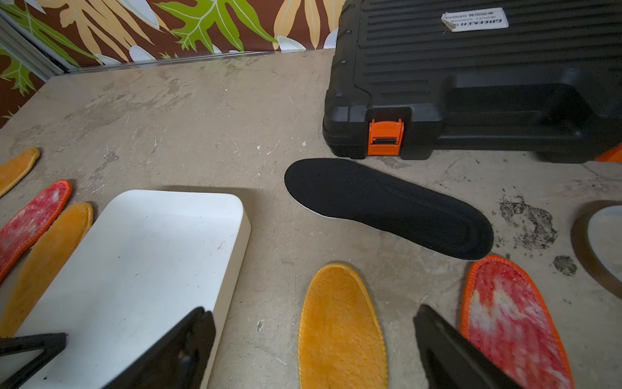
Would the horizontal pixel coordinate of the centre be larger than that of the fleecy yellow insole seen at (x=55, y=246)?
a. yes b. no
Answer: a
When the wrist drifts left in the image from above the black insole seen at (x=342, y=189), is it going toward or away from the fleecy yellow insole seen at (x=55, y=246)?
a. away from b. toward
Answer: b
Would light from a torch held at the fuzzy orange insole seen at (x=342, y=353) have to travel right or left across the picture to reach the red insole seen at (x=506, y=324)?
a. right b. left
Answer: a
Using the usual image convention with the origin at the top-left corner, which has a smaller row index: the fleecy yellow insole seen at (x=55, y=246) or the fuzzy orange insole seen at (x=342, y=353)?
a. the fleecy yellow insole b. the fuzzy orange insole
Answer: a
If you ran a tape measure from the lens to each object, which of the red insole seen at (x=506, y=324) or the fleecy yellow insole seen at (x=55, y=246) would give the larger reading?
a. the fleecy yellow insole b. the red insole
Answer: a
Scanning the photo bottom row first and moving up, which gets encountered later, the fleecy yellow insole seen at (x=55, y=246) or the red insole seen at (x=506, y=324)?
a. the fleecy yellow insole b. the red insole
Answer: a
